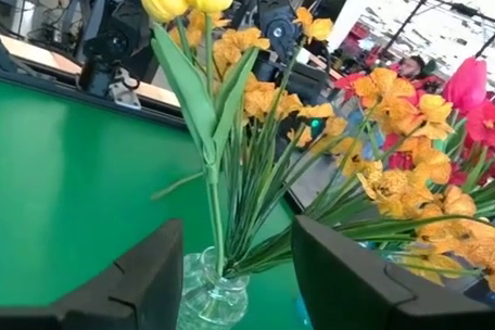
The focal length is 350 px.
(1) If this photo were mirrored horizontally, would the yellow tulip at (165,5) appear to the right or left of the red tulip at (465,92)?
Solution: right
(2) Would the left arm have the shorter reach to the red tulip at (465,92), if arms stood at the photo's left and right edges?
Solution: no
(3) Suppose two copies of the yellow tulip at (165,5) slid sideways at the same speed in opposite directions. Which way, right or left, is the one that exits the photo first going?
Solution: left
